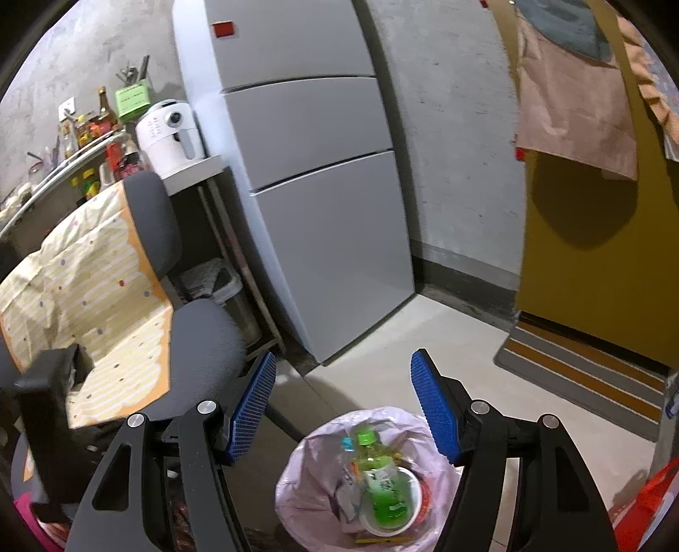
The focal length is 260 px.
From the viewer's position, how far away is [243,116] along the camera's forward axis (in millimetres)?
471

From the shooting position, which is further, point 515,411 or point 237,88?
point 515,411

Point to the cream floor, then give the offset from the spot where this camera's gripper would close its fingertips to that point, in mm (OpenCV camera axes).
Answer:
[467, 361], offset (398, 192, 615)

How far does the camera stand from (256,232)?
0.702 metres

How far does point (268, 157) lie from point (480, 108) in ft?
1.982

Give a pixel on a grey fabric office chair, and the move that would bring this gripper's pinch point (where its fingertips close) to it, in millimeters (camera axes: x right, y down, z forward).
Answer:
(204, 331), offset (-223, 31, 247)

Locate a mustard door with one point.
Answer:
[594, 255]

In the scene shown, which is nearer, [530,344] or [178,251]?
[178,251]

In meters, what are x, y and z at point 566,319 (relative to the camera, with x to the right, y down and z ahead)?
(0.692, 0.090, 0.583)

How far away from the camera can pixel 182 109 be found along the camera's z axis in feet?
1.971

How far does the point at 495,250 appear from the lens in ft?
2.500

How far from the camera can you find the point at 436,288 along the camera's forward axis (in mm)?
1065

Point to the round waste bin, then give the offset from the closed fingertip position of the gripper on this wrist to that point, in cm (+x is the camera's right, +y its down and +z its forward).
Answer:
(297, 480), offset (-7.0, 25.9, 19.4)

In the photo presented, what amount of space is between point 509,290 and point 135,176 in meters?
1.167

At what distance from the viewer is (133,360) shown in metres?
0.370

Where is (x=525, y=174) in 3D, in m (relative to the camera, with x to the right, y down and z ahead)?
(0.514, -0.325, 0.549)

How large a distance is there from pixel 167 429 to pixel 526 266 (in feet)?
2.733

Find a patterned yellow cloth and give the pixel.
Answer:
(85,276)

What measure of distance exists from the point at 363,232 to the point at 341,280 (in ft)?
0.539

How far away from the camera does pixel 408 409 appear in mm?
668

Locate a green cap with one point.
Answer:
[366, 437]

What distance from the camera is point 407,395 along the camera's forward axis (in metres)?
0.709

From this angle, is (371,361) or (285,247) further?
(371,361)
